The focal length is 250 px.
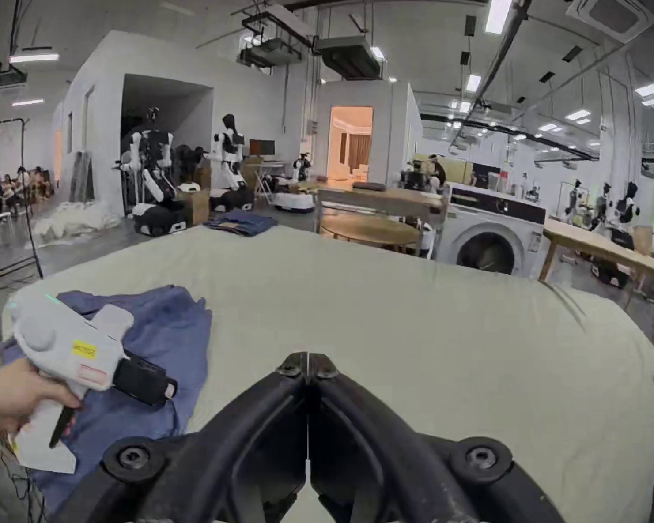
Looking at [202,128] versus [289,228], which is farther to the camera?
[202,128]

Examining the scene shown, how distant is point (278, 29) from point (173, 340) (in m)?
6.346

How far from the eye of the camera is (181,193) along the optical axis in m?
2.636

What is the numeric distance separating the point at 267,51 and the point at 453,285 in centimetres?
581.7

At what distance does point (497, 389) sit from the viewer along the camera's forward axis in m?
0.347

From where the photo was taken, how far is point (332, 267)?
2.550ft

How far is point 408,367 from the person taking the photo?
40.7 cm

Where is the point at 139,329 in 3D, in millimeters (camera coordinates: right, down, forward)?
(-326, 127, 350)

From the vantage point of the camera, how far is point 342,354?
0.431m

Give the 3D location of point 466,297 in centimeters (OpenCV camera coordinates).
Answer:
(40.8, 11.0, 66.4)

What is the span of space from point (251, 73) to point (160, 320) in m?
6.044

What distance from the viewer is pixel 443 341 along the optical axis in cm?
47.6

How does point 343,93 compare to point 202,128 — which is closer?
point 202,128

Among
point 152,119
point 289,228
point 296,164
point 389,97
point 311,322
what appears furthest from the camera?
point 389,97

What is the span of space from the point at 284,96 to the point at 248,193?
350.4 centimetres

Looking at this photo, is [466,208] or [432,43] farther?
[432,43]

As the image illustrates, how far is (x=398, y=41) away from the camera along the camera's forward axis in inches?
213.80

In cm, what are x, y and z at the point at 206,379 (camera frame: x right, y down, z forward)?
(-18.1, 18.5, 33.0)

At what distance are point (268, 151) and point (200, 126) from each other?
65.26 inches

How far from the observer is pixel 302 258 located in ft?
2.692

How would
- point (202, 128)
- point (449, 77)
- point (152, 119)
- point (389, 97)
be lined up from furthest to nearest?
1. point (449, 77)
2. point (389, 97)
3. point (202, 128)
4. point (152, 119)

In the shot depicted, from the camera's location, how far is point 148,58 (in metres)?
2.390

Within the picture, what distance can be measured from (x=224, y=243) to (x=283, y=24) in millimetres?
4789
